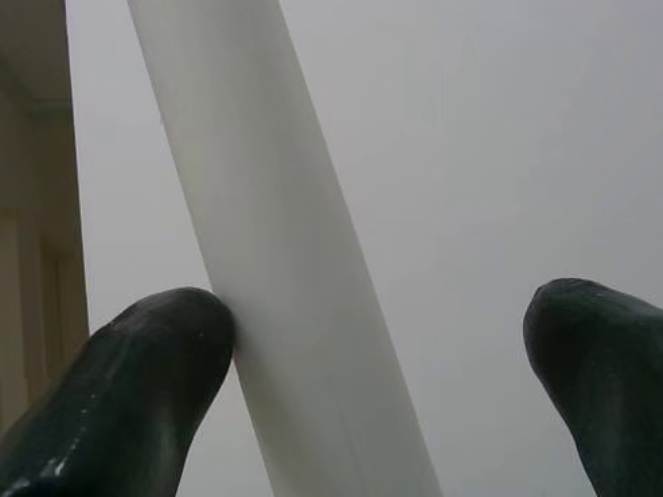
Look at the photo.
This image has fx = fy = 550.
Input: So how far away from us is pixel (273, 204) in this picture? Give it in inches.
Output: roughly 3.7in
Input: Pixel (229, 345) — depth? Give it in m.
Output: roughly 0.095m
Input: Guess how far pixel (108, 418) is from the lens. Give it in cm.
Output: roughly 6.0cm
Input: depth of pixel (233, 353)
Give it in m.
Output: roughly 0.100m
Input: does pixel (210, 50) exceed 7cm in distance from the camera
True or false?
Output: true
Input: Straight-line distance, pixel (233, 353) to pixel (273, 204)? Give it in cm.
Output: roughly 2.9cm
